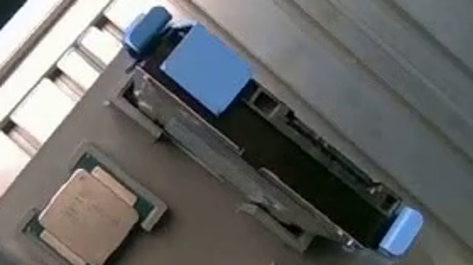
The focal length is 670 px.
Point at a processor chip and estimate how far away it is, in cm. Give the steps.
Location: (88, 216)
Edge pixels: (60, 254), (117, 183)
Size in the image = √((117 − 60)² + (254 − 183)²) = 91 px
Real size ≈ 4.9 cm
Depth = focal length × real size / size in the image = 670 × 4.9 / 91 = 36.1 cm
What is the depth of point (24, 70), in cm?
38.4
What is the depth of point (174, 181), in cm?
37.4
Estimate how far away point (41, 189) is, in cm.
37.1
